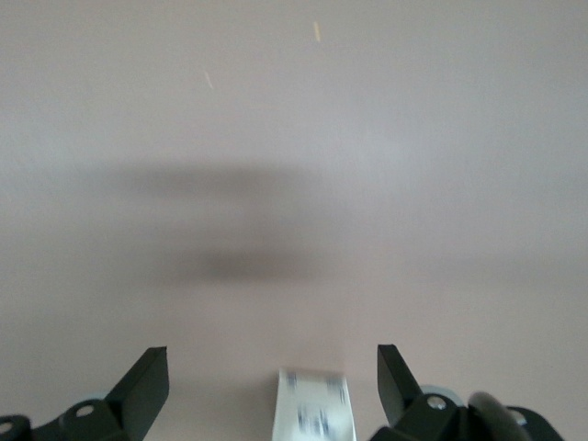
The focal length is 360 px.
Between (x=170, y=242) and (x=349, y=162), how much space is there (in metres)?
0.200

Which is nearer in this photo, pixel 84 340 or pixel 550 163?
pixel 550 163

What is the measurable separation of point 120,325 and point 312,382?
21.5 centimetres

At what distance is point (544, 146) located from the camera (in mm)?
354

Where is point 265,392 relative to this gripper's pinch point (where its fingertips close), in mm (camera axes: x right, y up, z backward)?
(-22, -128, -224)

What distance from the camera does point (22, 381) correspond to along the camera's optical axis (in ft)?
1.262

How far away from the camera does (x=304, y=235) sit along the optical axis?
36.5 cm

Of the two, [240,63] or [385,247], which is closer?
[240,63]

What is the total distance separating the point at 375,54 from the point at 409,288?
0.777 ft

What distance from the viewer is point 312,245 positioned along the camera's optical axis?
366mm

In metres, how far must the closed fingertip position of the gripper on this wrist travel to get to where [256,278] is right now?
0.209

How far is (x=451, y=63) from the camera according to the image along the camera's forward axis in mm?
342

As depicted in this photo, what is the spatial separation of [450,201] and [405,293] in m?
0.106

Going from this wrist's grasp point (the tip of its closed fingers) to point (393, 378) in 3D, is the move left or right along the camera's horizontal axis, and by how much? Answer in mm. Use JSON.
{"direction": "right", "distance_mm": 44}

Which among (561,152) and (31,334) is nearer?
(561,152)

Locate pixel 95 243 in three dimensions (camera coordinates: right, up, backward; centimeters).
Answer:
(-20.8, -2.2, -36.5)

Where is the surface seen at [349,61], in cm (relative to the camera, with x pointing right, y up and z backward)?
(5.1, 15.5, -34.2)

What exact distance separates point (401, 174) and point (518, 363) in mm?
246

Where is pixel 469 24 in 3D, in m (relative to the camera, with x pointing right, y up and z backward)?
(0.166, 0.190, -0.338)

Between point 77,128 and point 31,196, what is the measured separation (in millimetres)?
85

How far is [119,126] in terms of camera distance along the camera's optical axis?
34.9 centimetres

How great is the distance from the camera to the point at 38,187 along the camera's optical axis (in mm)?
357

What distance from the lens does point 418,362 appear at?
1.261 feet

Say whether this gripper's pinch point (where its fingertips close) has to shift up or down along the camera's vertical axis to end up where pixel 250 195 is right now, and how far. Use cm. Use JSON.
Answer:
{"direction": "up", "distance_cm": 8.7}

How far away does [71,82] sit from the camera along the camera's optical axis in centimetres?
34.3
